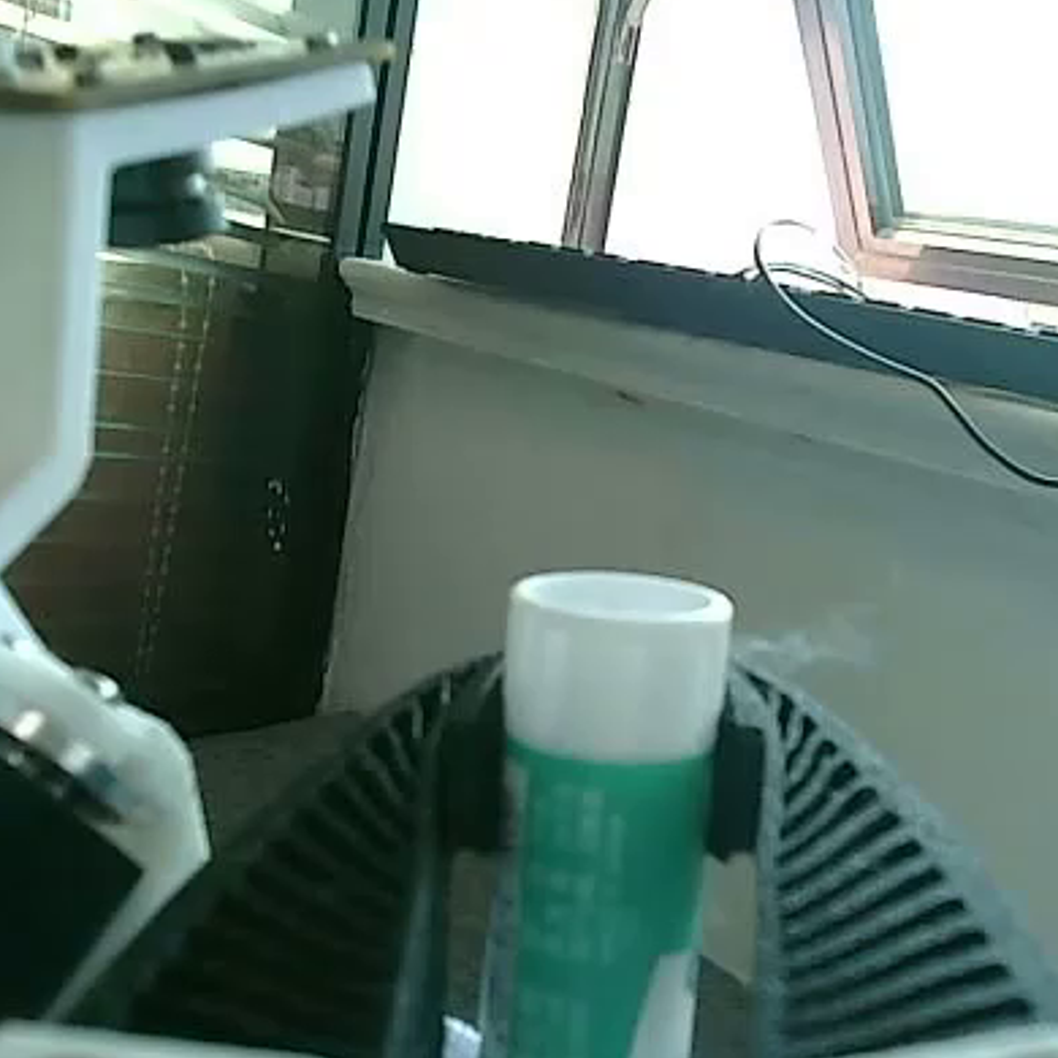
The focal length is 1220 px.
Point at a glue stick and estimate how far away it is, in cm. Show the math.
Pixel: (595, 948)
Endpoints: (509, 836), (704, 850)
Size in the image = √((704 - 509)² + (850 - 836)²) = 196 px
Actual size ≈ 1.9 cm
Distance from the camera = focal length · actual size / size in the image = 1220 · 1.9 / 196 = 11.8 cm
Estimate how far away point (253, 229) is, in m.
0.677
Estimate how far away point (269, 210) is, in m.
0.682
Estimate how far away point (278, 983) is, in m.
0.082
